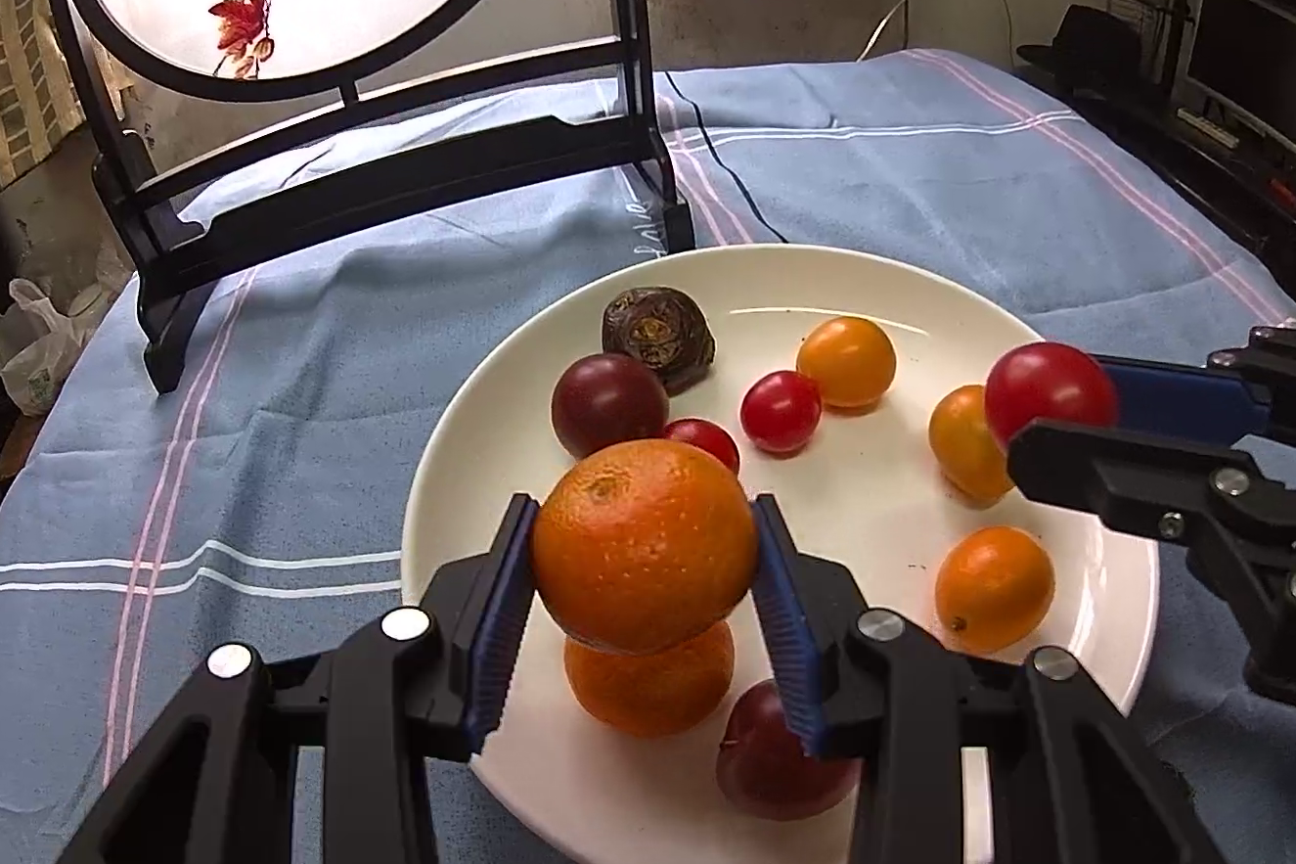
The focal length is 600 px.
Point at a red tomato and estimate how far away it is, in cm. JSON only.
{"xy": [1043, 379], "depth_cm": 10.4}
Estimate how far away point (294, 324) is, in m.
0.317
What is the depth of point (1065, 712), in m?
0.052
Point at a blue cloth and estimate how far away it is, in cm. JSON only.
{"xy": [266, 480], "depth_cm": 23.0}
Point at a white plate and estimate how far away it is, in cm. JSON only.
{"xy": [641, 812], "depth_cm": 12.7}
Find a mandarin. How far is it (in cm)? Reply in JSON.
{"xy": [647, 538], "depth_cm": 9.7}
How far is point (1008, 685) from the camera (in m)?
0.065
